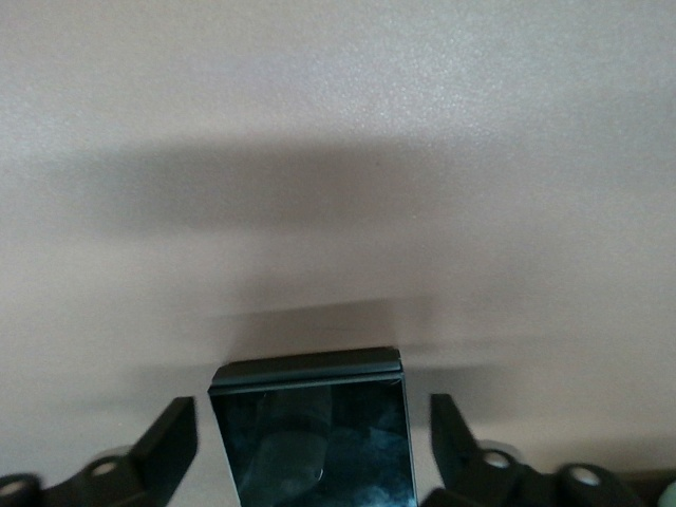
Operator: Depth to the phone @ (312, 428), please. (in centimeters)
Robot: 14.8cm
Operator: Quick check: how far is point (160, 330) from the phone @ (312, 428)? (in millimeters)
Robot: 68mm
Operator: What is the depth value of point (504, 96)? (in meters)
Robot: 0.127m
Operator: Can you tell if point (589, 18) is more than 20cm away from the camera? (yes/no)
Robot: no
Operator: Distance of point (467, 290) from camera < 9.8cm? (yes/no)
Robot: no
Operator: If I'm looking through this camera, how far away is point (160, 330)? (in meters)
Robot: 0.154m
